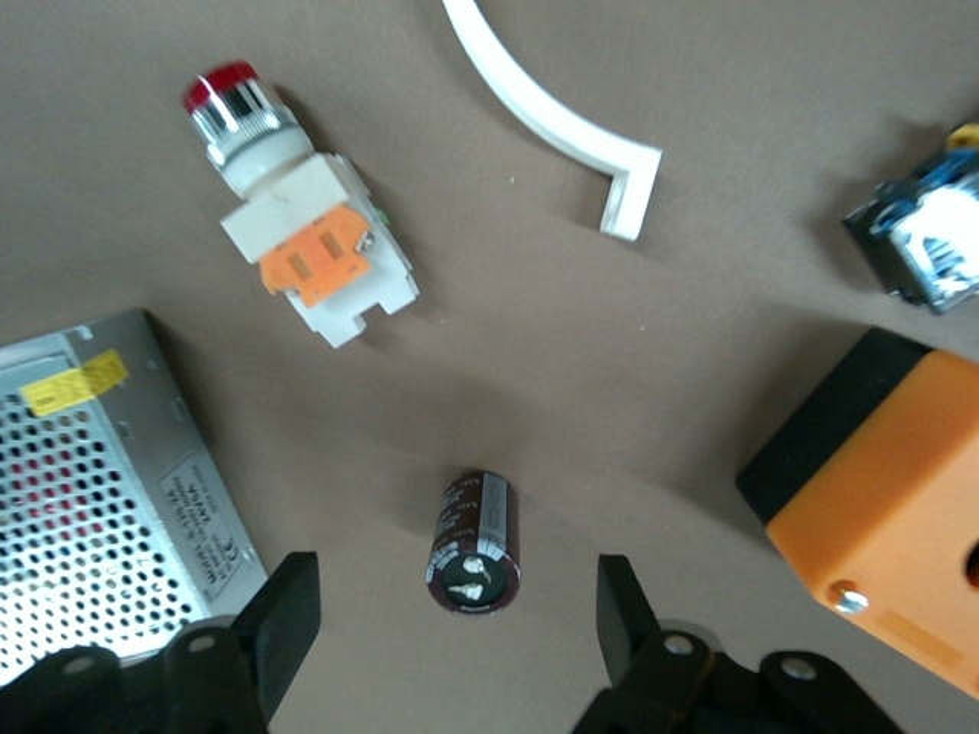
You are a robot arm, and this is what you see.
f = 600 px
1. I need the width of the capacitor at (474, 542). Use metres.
Probably around 0.027m.
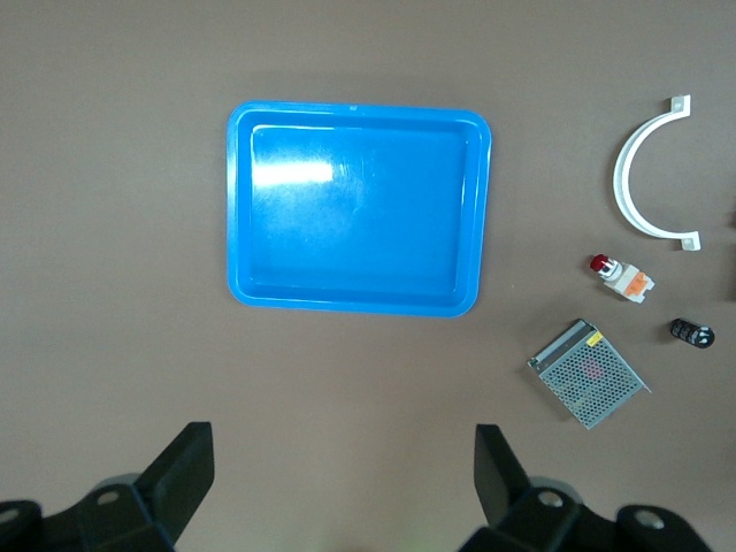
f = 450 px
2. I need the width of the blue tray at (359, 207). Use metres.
Probably around 0.338m.
